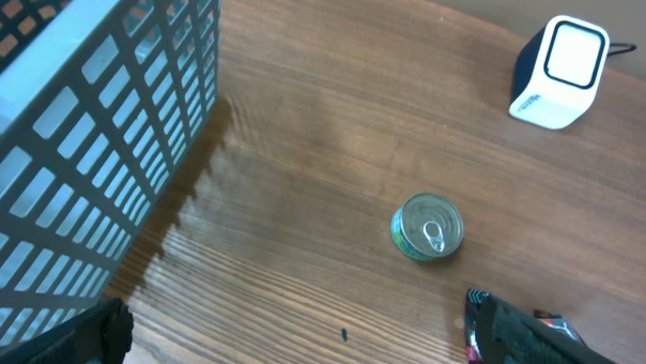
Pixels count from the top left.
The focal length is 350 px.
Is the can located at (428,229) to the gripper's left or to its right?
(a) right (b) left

a

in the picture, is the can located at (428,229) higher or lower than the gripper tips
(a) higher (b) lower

a

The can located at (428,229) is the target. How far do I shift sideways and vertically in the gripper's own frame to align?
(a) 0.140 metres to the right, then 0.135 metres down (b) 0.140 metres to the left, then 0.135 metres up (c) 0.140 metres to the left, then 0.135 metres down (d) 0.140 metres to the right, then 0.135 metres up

a

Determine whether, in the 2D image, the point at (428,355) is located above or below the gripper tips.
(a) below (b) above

a

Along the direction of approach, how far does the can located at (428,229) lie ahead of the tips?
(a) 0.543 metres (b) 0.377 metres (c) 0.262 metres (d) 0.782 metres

c

